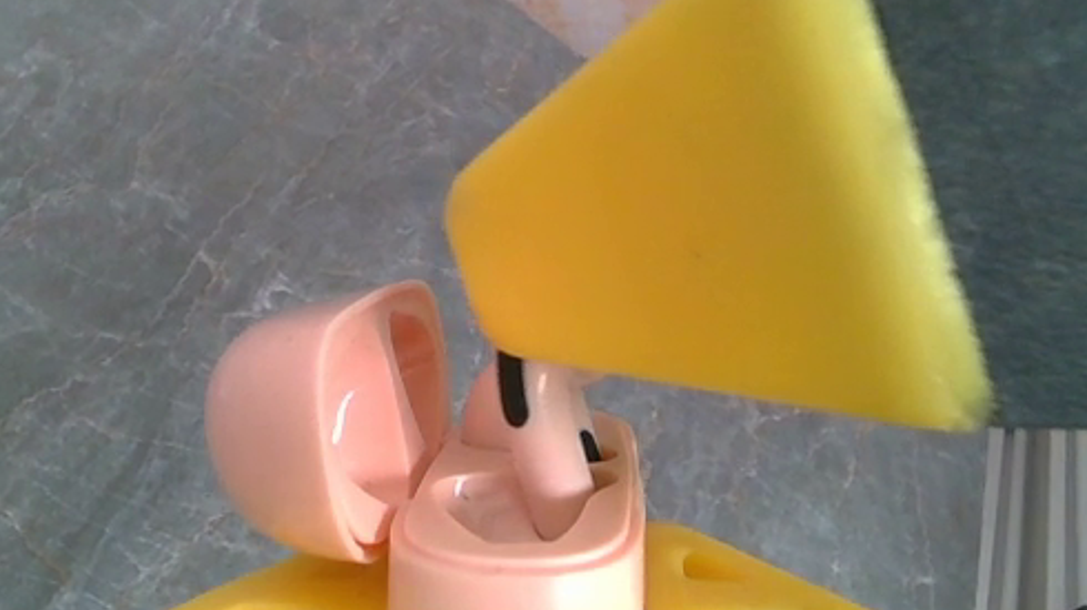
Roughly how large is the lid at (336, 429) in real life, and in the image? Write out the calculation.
Real size ≈ 2.1 cm
Edges: (305, 309), (371, 560)
Apparent size = sqrt((371 - 305)^2 + (560 - 309)^2) = 260 px
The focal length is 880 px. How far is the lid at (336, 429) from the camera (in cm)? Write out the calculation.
Distance = focal length * real size / apparent size = 880 * 2.1 / 260 = 7.1 cm
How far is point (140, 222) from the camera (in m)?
0.350
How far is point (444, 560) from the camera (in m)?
0.062
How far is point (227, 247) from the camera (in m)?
0.361
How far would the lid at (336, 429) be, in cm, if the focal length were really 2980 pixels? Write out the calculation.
Distance = focal length * real size / apparent size = 2980 * 2.1 / 260 = 24.1 cm
